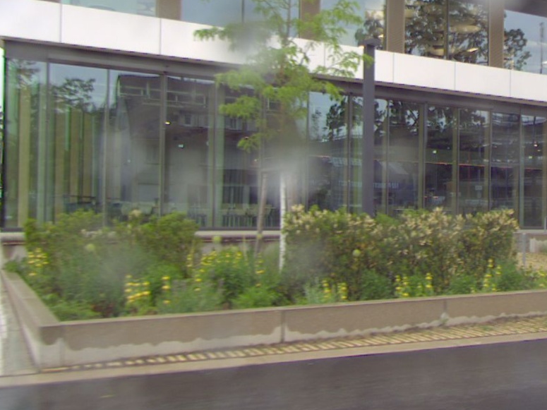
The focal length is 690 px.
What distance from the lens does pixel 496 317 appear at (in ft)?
26.1

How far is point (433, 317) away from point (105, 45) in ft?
53.4

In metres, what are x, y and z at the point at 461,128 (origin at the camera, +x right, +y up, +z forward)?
(11.12, 4.31, 39.74)

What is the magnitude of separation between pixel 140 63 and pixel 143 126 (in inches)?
1386

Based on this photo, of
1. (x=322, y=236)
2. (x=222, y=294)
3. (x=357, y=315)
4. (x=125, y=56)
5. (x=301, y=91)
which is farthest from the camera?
(x=125, y=56)

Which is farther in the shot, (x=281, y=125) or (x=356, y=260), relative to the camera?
(x=281, y=125)

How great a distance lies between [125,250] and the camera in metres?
9.95

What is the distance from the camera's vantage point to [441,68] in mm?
25173

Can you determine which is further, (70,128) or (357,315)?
(70,128)

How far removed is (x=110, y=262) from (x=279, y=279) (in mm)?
2548

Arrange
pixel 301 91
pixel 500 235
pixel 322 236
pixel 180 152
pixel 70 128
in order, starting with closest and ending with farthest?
pixel 322 236 → pixel 500 235 → pixel 301 91 → pixel 70 128 → pixel 180 152

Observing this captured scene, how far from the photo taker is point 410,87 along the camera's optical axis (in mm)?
25591

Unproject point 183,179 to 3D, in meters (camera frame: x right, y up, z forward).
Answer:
(-6.93, 1.96, 57.70)

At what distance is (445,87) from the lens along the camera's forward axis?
85.8 feet

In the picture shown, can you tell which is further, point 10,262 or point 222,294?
point 10,262

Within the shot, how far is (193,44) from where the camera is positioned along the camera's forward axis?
21.9 m

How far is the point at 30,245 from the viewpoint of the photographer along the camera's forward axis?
1026 cm

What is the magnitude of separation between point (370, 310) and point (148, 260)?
306cm

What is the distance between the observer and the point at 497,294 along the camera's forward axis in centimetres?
812

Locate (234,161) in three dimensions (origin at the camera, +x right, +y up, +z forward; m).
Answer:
(-3.03, 3.49, 59.36)

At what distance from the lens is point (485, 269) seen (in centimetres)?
937

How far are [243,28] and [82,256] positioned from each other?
4.18m

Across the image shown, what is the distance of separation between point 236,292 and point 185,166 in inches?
1966
